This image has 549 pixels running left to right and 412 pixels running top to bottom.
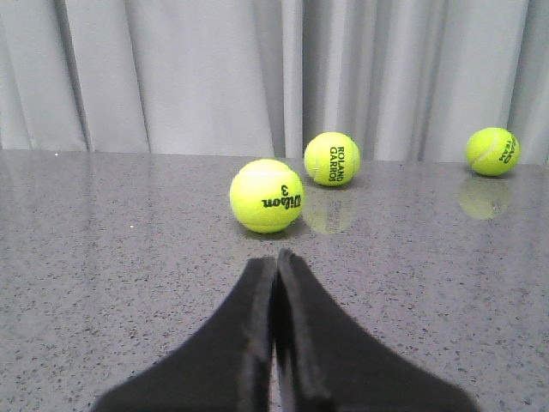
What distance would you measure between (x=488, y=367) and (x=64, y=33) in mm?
676

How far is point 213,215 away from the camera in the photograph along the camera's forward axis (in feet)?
1.434

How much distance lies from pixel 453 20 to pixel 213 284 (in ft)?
1.721

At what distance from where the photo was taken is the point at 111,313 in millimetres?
278

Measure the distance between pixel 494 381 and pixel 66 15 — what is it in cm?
68.2

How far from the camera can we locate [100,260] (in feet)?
1.133

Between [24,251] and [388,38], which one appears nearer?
[24,251]

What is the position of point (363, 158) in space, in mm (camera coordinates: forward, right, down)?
(689, 144, -47)

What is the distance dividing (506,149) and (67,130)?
64.4 centimetres

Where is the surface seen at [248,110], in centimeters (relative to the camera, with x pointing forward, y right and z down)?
(65.2, -4.2, -11.9)

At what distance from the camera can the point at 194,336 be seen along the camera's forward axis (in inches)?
3.04

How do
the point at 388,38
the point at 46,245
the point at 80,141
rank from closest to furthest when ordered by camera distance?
the point at 46,245
the point at 388,38
the point at 80,141

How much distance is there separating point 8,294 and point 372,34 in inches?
21.89

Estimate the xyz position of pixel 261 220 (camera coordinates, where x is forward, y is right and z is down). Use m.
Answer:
(0.369, -0.012, 0.029)

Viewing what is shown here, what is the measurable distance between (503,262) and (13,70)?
70.1cm

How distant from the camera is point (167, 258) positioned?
13.76 inches

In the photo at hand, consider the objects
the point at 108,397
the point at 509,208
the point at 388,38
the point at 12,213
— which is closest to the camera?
the point at 108,397

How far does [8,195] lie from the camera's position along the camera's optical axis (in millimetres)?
492

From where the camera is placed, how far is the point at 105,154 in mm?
681

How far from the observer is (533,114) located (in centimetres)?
63.0

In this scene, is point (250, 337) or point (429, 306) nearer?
point (250, 337)

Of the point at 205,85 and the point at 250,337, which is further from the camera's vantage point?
the point at 205,85

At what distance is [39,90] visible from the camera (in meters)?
0.647
